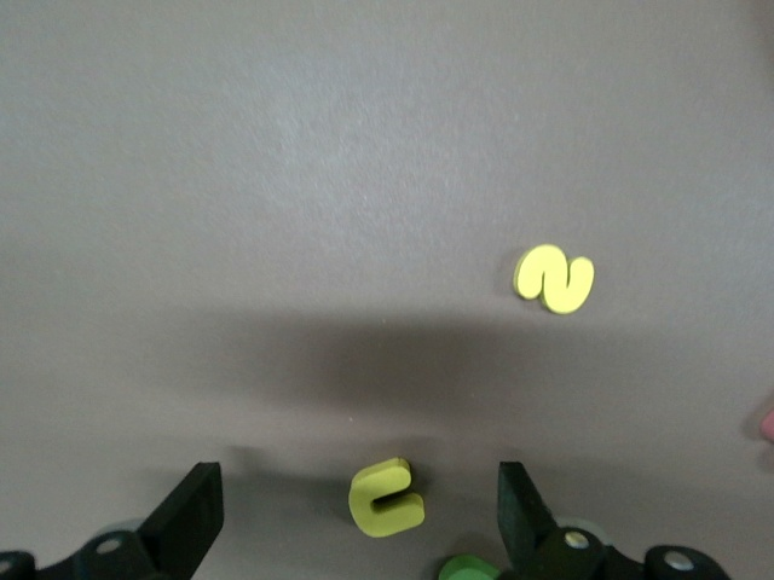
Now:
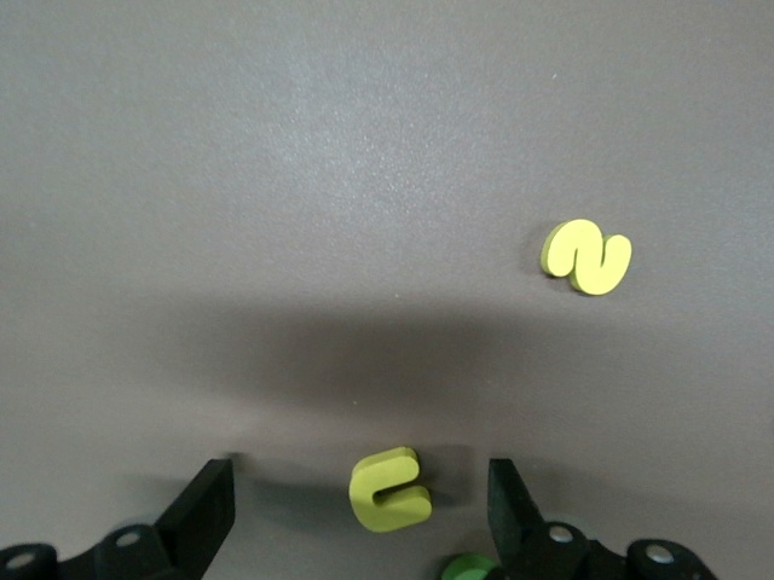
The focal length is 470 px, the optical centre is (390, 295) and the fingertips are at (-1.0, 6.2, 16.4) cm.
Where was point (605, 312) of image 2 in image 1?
[575, 327]
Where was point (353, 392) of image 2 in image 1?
[349, 403]
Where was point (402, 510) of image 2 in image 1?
[397, 516]
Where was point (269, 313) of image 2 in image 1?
[265, 329]
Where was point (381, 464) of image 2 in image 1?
[377, 475]
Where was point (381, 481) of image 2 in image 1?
[377, 490]
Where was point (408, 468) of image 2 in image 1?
[401, 477]
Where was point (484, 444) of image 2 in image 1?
[472, 450]
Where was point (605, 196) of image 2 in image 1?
[569, 222]
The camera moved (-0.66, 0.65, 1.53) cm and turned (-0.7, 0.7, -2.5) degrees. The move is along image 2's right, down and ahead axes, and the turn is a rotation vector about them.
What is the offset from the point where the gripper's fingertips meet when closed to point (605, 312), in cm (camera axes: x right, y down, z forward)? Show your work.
Match in image 1: (575, 327)
Lens distortion: small
Corrected for the turn = (575, 327) rotated by (0.7, -0.7, 2.5) degrees = (567, 329)
Shift in x = 567 - 605 = -38 px
Pixels from centre = 567 - 390 = 177 px
Depth = (focal length * move right - pixels from centre * move ahead) / shift = (470 * (-0.66) - 177 * 1.53) / (-38) = (-310.2 - 270.81) / (-38) = -581.01 / (-38) = 15.3 cm
Right of the camera = (x - centre x) * depth / focal length = (605 - 390) * 15.3 / 470 = 7.0 cm
Down from the camera = (y - centre y) * depth / focal length = (312 - 295) * 15.3 / 470 = 0.6 cm
Offset = (right, down, depth) - fingertips = (7.0, 0.6, 15.3) - (-1.0, 6.2, 16.4) = (8.0, -5.6, -1.1) cm
Would closing now pinch that exact spot? no
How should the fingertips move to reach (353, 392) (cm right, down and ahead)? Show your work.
Match in image 1: (349, 403)
Lens distortion: small, but the point shifts too little to triangulate reliably
Estimated depth: about 15.1 cm
Right of the camera = (x - centre x) * depth / focal length = (353 - 390) * 15.1 / 470 = -1.2 cm
Down from the camera = (y - centre y) * depth / focal length = (392 - 295) * 15.1 / 470 = 3.1 cm
Offset = (right, down, depth) - fingertips = (-1.2, 3.1, 15.1) - (-1.0, 6.2, 16.4) = (-0.2, -3.1, -1.3) cm
Would closing now pinch that exact spot? no
